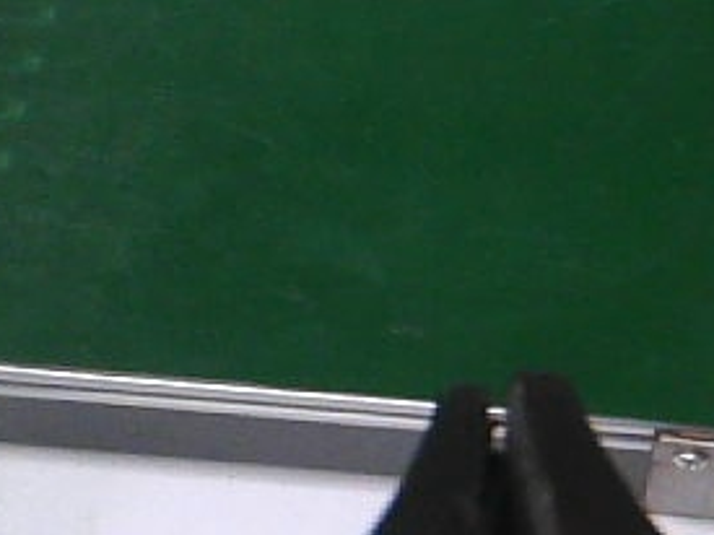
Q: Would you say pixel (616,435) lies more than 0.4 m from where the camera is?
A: nope
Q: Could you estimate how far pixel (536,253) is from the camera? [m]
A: 0.30 m
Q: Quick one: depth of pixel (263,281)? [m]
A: 0.31 m
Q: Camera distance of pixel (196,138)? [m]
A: 0.33 m
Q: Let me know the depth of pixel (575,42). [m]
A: 0.32 m
